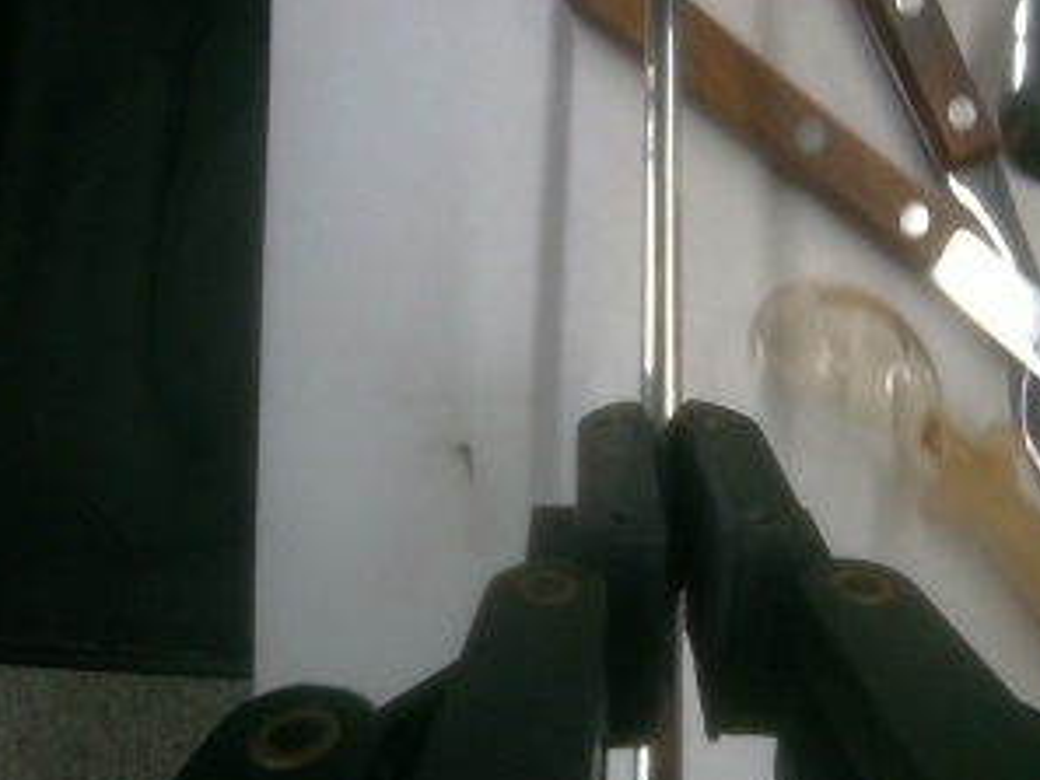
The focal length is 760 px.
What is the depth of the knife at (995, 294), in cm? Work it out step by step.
Real size ≈ 1.3 cm
Edge pixels: (974, 321), (1016, 269)
Apparent size = √((1016 - 974)² + (321 - 269)²) = 67 px
Depth = focal length · real size / apparent size = 760 · 1.3 / 67 = 14.7 cm
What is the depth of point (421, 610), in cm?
16.7
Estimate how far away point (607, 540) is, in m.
0.073
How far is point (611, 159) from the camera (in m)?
0.168
